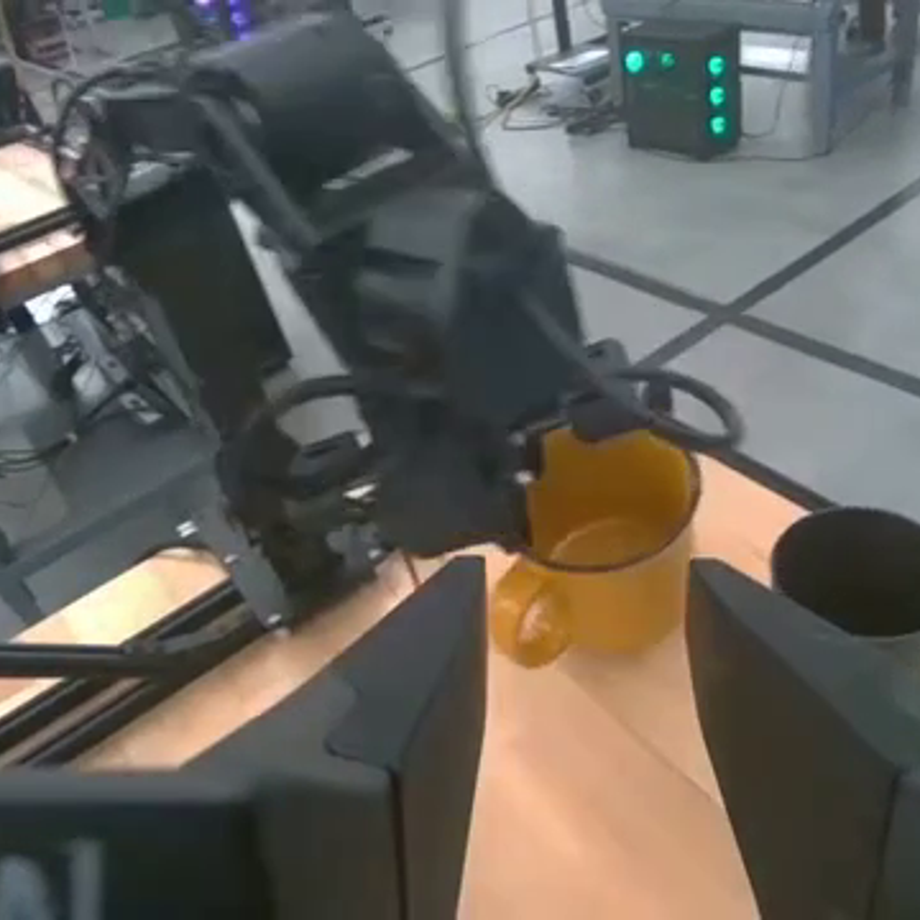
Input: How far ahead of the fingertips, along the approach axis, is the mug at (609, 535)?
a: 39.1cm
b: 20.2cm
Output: a: 39.1cm
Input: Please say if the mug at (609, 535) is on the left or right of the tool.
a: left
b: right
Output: b: right
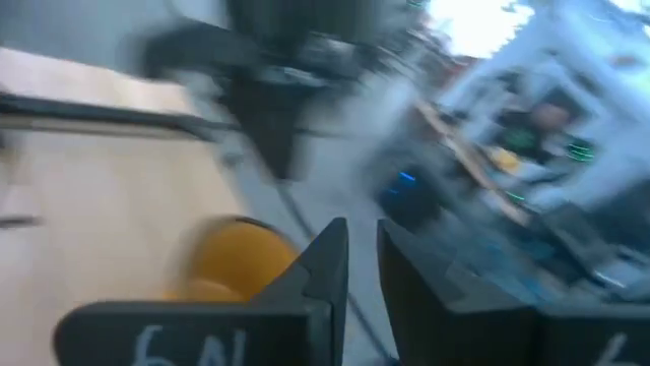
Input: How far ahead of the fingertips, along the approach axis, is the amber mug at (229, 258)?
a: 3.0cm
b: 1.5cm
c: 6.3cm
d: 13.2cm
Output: d: 13.2cm
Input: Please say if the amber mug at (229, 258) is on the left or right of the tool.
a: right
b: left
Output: b: left
